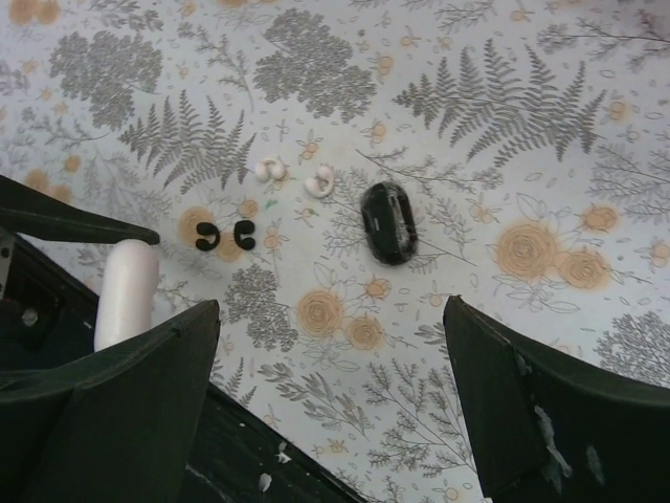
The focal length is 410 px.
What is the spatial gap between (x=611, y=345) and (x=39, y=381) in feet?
1.098

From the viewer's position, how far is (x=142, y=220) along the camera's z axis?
40.9cm

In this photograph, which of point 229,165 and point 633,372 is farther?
point 229,165

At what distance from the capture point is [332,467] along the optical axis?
339 mm

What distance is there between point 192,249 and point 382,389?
216 millimetres

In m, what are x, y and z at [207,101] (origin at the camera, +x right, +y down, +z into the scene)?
(-0.124, -0.151, 0.398)

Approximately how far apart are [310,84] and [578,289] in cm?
27.8

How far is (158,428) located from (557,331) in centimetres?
29.0

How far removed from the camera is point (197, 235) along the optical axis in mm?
390

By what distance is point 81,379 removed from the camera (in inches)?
3.01

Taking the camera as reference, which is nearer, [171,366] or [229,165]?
[171,366]

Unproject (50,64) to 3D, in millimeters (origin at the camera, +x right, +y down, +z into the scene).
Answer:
(-322, -216, 459)

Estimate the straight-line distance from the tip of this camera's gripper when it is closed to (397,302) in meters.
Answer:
0.193

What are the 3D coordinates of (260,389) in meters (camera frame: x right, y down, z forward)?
(-0.066, 0.117, 0.362)

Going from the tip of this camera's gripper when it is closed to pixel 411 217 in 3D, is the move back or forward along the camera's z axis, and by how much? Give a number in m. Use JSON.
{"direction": "forward", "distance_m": 0.172}

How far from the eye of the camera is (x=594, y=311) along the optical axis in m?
0.296

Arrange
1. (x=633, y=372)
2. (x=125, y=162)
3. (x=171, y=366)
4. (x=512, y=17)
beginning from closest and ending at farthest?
(x=171, y=366) < (x=633, y=372) < (x=512, y=17) < (x=125, y=162)

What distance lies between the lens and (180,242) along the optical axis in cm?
39.5

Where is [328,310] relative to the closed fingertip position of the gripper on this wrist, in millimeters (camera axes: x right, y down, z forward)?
(-5, 27, 201)

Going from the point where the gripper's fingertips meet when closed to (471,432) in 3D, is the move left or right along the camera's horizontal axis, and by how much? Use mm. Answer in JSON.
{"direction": "right", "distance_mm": 42}

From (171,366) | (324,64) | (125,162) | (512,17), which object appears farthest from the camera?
(125,162)

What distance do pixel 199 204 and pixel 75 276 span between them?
0.162m

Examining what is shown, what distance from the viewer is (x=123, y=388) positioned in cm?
8.3

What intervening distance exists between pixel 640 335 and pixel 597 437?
0.933 feet

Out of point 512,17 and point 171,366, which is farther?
point 512,17

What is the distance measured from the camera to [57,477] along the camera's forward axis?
0.066 m

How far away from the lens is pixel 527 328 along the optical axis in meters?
0.307
